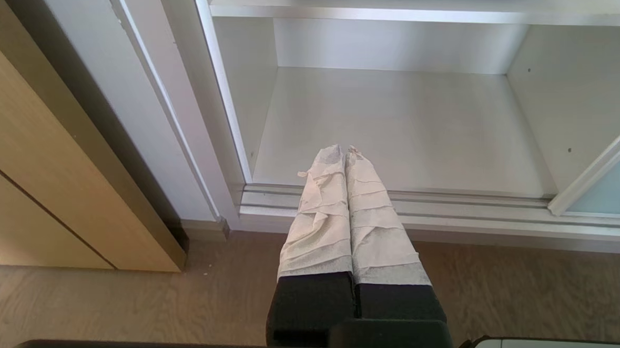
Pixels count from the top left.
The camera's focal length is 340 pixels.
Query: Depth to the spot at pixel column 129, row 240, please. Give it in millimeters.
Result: 703 millimeters
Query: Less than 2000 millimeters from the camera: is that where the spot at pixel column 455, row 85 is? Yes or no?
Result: yes
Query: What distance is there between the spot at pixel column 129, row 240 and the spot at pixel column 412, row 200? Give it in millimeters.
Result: 669 millimeters
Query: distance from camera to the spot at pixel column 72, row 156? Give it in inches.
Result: 19 inches
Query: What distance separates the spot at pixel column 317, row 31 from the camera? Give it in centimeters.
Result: 112 centimeters
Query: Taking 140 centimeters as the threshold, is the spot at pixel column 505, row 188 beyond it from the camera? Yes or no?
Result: no
